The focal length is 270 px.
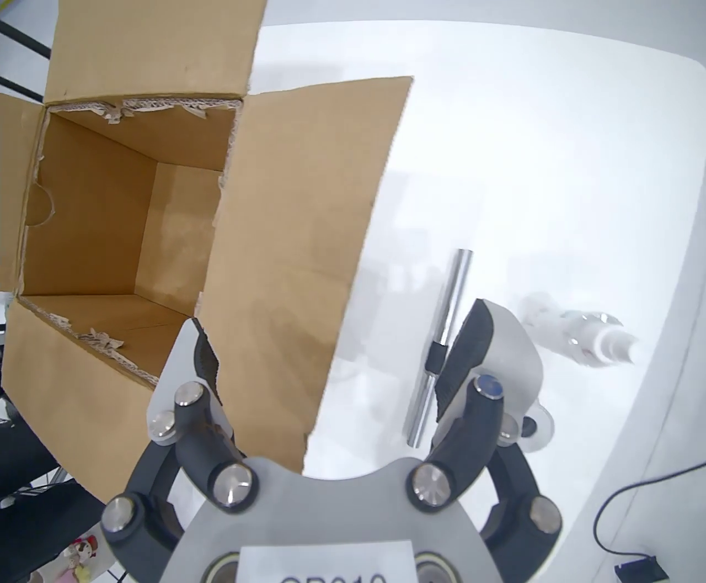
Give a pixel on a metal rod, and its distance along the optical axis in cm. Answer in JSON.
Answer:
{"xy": [448, 308], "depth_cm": 29.3}

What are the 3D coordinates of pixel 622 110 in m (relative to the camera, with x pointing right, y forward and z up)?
(0.277, 0.234, 0.181)

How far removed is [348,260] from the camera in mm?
155

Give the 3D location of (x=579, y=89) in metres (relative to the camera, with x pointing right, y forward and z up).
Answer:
(0.240, 0.246, 0.208)

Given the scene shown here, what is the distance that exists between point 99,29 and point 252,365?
0.356 m

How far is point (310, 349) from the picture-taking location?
16.5cm

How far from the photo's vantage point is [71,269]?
0.312 metres

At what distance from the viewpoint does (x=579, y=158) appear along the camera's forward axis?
25.0cm

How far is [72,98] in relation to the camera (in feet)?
0.789

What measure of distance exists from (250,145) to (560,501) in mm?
440

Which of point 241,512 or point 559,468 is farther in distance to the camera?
point 559,468

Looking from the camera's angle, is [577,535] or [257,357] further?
[577,535]

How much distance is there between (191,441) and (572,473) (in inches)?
14.37

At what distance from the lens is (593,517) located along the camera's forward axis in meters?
0.256

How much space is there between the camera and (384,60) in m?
0.307

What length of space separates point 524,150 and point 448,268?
14.6cm

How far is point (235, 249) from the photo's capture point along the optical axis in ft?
0.605

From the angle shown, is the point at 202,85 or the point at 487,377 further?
the point at 202,85
